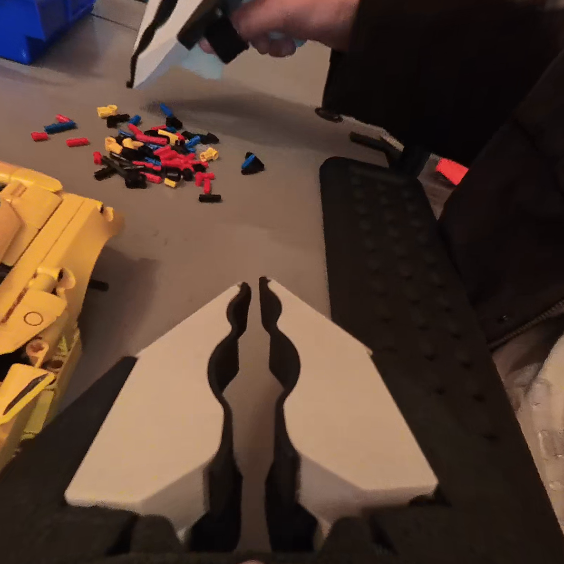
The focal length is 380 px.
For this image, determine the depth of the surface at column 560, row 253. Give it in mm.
I'd estimate 243 mm.
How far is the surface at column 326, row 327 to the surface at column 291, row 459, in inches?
It's about 1.8 in.
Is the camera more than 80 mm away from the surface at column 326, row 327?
yes
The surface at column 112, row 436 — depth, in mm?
Roughly 70 mm.
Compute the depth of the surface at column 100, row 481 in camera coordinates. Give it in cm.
Roughly 6.1 cm.
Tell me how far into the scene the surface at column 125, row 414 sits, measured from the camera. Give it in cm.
I'd say 7.5 cm.
